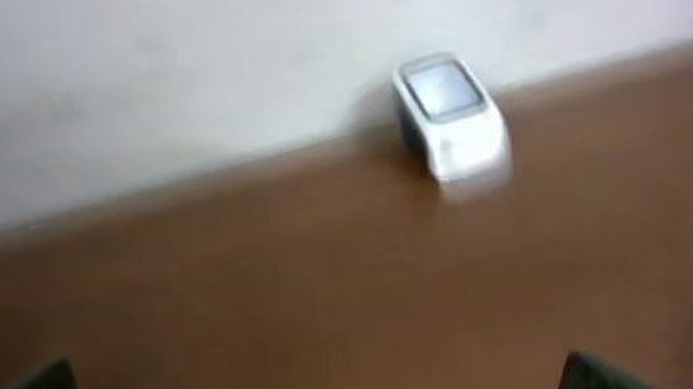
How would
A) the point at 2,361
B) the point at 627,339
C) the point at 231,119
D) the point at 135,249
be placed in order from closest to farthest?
1. the point at 627,339
2. the point at 2,361
3. the point at 135,249
4. the point at 231,119

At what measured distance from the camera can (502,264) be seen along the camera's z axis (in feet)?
1.531

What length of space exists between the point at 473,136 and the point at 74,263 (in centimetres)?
45.8

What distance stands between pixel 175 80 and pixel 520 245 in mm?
404

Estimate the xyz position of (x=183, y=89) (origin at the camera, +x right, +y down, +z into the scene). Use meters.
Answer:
(-0.185, -0.119, 0.550)

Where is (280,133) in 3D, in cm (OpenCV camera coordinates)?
(-8.5, -7.7, 62.2)

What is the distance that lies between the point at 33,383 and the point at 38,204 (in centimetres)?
60.5

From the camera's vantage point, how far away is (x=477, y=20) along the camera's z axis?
0.601 metres

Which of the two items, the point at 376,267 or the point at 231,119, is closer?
the point at 376,267

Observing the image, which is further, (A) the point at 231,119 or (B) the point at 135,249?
(A) the point at 231,119

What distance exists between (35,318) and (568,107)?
664 mm

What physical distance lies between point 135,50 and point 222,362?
33.3cm

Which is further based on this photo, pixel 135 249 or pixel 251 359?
pixel 135 249

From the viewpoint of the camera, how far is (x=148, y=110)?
0.554 metres

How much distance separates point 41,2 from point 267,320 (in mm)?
374

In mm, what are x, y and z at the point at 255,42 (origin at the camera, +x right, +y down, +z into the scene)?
(-101, -167, 541)

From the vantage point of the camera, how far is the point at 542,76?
682 millimetres

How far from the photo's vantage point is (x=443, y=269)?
469 millimetres

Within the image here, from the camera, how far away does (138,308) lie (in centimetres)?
47.2

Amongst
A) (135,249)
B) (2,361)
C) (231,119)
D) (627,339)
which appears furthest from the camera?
(231,119)

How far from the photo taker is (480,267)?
0.467 metres

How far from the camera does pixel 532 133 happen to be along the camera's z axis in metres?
0.611

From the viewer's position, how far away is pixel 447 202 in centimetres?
53.6
